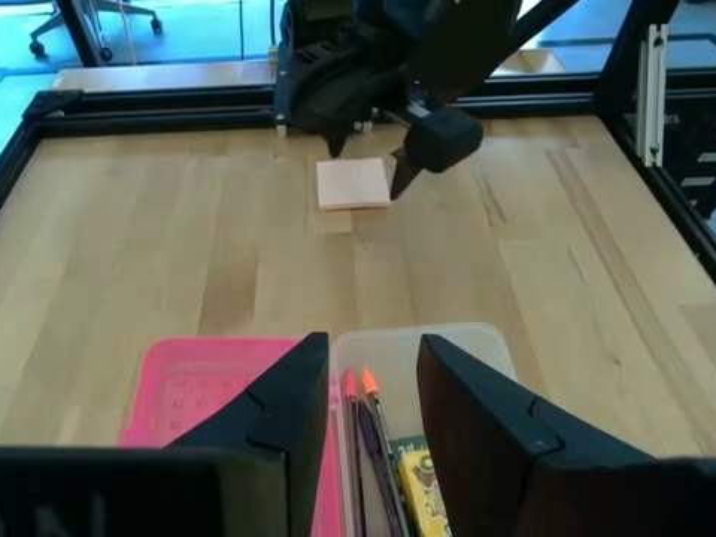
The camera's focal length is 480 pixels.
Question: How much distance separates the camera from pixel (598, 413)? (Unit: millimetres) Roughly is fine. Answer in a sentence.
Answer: Pixel (598, 413) lies at roughly 374 mm from the camera.

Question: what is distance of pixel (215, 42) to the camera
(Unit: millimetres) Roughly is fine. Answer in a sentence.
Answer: Along the camera's viewing axis, pixel (215, 42) is 2408 mm out.

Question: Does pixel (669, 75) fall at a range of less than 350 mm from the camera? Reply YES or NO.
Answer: NO

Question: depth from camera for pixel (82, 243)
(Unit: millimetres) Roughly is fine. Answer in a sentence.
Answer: From the viewpoint of this photo, pixel (82, 243) is 479 mm away.

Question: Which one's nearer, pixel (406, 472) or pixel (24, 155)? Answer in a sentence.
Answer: In this photo, of pixel (406, 472) and pixel (24, 155), the one closer to the camera is pixel (406, 472).

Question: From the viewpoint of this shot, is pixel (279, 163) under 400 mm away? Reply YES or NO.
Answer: NO

